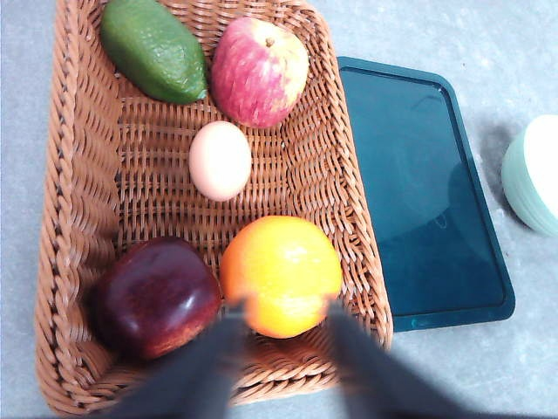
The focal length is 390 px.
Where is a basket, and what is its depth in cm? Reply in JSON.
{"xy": [119, 189], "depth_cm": 27.2}
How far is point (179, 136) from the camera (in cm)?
30.6
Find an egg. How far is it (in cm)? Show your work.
Pixel: (220, 159)
Edge pixels: (219, 121), (219, 201)
Span in pixels = 201 - 121 = 80 px
Physical span ≈ 5.6 cm
Depth = focal length · physical span / span in pixels = 390 · 5.6 / 80 = 27.3 cm
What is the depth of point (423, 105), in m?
0.432
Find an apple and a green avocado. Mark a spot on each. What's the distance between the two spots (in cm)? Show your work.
Apple: pixel (260, 60), depth ≈ 26.9 cm
Green avocado: pixel (152, 48), depth ≈ 26.5 cm
Difference across the image ≈ 7.2 cm
Depth difference = 26.9 - 26.5 = 0.4 cm
Total distance = √(difference across the image² + depth difference²) = √(7.2² + 0.4²) = 7.2 cm
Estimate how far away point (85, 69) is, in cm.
25.1
